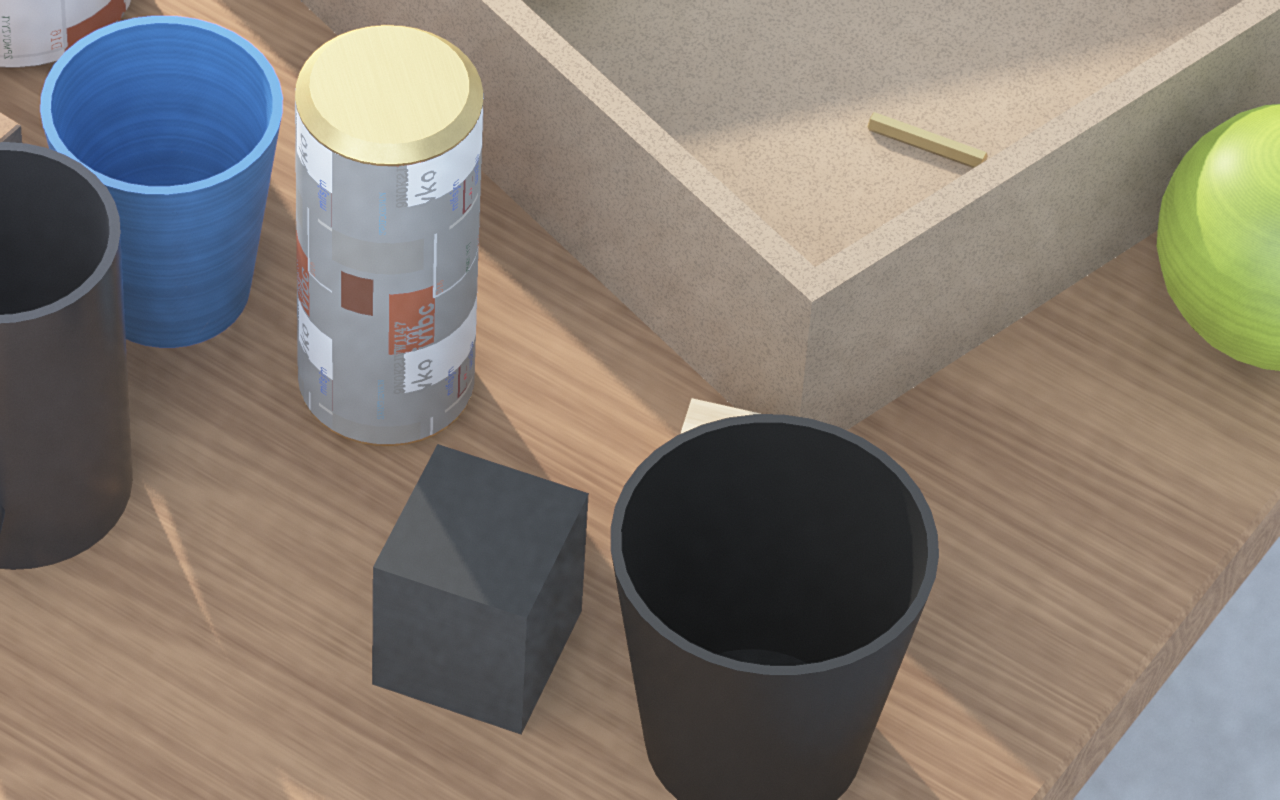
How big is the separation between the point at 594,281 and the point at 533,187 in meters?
0.035

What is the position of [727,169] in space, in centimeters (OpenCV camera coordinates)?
(2.7, -7.2, 163.3)

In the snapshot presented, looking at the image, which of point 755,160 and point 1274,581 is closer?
point 755,160

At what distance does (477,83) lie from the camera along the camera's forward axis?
147.7cm

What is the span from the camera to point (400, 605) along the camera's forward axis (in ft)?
4.827

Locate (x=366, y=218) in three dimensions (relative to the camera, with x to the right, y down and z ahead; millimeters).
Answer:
(-77, -51, 1477)

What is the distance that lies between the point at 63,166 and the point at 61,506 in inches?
4.00

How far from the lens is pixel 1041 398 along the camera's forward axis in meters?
1.584

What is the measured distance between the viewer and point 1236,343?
5.128 feet

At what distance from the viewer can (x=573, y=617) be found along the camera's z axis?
151.7 centimetres

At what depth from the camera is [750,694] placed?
1.411m

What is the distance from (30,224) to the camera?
150.4cm

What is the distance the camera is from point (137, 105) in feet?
5.161

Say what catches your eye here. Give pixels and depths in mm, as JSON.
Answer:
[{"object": "block", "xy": [478, 588], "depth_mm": 1459}, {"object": "cup", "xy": [767, 589], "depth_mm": 1498}]

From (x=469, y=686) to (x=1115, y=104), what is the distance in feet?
0.869

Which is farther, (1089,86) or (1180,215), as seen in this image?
(1089,86)

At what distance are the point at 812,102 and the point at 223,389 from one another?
8.54 inches

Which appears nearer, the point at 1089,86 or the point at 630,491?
the point at 630,491
